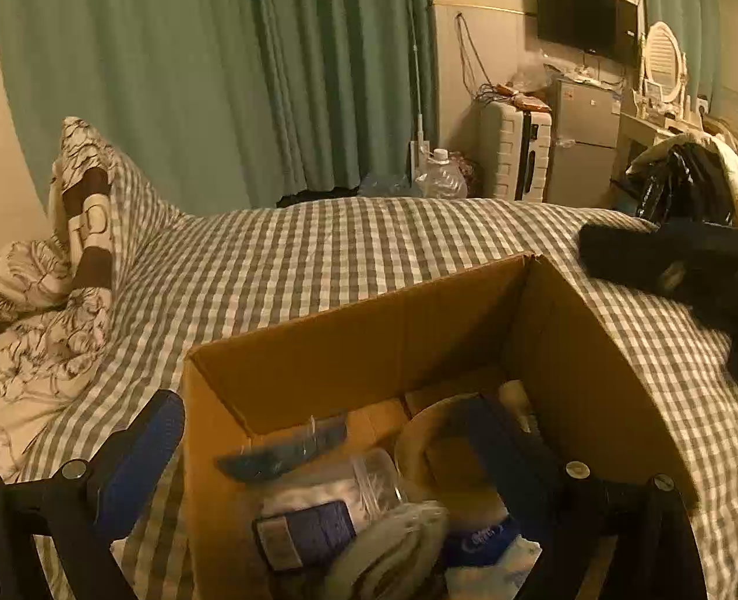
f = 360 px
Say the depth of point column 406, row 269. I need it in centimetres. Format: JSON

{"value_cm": 36.8}

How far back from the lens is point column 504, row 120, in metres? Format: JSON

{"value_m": 1.376}

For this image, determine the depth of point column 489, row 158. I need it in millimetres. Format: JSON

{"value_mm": 1607}

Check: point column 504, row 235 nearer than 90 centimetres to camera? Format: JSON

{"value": true}

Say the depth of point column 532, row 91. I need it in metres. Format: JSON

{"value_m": 1.462}

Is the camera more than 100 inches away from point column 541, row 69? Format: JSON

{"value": false}

